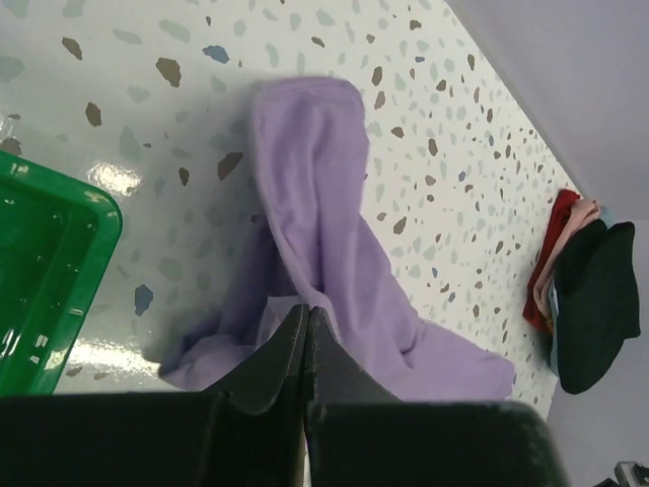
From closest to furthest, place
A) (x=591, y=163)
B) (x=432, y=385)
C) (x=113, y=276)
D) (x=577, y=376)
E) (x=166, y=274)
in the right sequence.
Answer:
1. (x=113, y=276)
2. (x=166, y=274)
3. (x=432, y=385)
4. (x=577, y=376)
5. (x=591, y=163)

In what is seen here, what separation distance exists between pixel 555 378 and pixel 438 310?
0.479m

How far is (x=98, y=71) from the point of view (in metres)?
0.241

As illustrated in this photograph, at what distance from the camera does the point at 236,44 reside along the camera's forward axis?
29.4 cm

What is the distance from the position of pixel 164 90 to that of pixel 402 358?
34.4 cm

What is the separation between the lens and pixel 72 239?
0.225 meters

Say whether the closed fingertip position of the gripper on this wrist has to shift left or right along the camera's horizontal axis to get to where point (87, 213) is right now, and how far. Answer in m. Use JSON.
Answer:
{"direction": "left", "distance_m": 0.115}

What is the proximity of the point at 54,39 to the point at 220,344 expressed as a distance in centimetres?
22.0

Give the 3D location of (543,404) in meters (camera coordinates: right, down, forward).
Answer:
(0.428, 0.318, 0.790)

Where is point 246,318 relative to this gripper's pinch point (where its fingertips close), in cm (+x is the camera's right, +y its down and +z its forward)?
(-6.0, 3.4, 17.4)

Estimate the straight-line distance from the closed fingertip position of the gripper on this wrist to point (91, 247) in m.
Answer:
0.124

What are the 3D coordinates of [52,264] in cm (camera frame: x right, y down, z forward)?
(-16.6, 1.0, 23.3)

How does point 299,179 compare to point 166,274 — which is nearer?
point 166,274

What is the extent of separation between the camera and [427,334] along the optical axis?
46.9 centimetres

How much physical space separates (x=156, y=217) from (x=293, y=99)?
0.444 feet

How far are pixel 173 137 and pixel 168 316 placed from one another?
0.128 meters

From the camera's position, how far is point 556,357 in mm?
697

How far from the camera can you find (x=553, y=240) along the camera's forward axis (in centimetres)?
67.1

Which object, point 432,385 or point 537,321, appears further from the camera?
point 537,321

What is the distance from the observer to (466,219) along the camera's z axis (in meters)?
0.519

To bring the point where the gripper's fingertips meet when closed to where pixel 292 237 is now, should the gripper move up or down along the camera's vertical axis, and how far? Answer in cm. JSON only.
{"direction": "up", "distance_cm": 3.1}

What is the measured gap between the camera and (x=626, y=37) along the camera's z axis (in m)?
0.447

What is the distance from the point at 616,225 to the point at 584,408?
0.400 m

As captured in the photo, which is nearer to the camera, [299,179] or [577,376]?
[299,179]

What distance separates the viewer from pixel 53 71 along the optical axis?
22.7 centimetres

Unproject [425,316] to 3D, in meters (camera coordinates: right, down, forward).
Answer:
(0.116, 0.085, 0.487)

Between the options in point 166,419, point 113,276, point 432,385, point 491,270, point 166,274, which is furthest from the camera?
point 491,270
